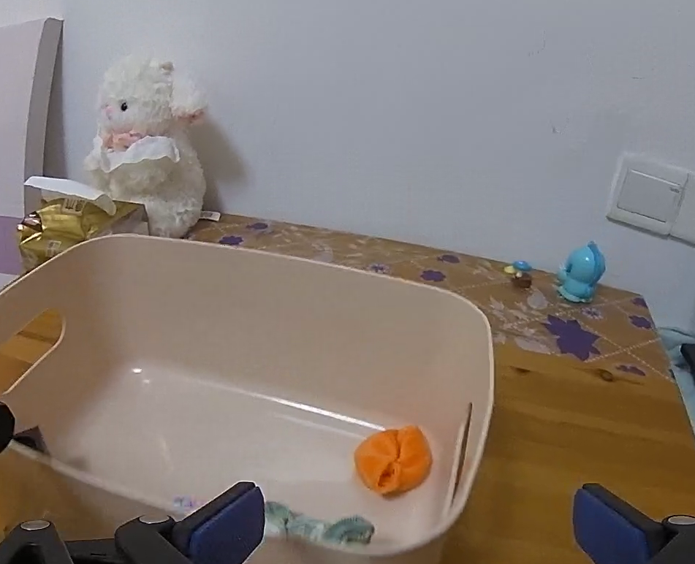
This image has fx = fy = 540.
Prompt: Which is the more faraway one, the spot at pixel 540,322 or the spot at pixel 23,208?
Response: The spot at pixel 23,208

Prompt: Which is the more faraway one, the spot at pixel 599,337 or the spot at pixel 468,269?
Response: The spot at pixel 468,269

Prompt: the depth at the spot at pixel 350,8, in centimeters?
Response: Around 59.3cm

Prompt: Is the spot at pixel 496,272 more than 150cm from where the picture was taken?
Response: No

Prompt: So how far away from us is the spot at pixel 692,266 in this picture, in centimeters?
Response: Around 60.8cm

